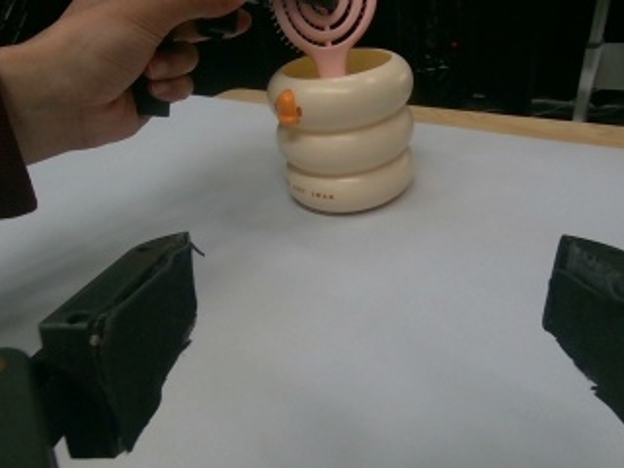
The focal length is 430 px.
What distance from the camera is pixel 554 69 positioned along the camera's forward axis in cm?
163.6

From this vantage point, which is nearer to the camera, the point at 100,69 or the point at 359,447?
the point at 359,447

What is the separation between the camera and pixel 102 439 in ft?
0.217

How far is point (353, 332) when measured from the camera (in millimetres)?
221

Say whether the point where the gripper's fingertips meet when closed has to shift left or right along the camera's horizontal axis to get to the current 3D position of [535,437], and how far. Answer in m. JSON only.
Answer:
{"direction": "right", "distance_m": 0.074}

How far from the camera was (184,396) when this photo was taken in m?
0.206

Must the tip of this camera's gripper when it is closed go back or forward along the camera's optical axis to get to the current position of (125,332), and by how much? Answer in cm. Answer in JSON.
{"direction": "back", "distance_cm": 4.5}

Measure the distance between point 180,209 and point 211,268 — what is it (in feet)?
0.323

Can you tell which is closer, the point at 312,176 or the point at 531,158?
the point at 312,176

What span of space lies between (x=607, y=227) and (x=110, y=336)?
28.7cm

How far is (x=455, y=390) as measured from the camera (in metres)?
0.184

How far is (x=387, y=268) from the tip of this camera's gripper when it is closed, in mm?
151

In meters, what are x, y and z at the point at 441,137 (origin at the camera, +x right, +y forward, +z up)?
(0.124, 0.400, 0.092)

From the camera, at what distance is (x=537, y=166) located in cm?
32.9

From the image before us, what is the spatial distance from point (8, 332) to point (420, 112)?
0.454 meters

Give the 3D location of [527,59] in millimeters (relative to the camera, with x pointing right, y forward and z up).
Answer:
(776, 1489, 628)

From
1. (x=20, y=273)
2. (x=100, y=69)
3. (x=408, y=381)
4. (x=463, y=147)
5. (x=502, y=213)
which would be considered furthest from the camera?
(x=463, y=147)

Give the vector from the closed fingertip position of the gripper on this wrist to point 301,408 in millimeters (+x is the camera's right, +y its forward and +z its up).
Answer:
(-17, 78, -72)

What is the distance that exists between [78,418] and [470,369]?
0.557 feet

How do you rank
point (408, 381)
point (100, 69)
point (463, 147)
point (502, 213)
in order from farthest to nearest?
point (463, 147) > point (502, 213) > point (100, 69) > point (408, 381)

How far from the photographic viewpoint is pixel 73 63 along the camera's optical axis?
21.3cm

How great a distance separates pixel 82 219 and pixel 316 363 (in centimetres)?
27.5

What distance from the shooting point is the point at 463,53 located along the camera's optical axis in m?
1.851

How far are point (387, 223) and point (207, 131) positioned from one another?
30.5 cm

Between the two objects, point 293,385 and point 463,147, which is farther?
point 463,147

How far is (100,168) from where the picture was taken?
47.0 cm

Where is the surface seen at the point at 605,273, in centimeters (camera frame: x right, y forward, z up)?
(5.1, 7.1, -0.7)
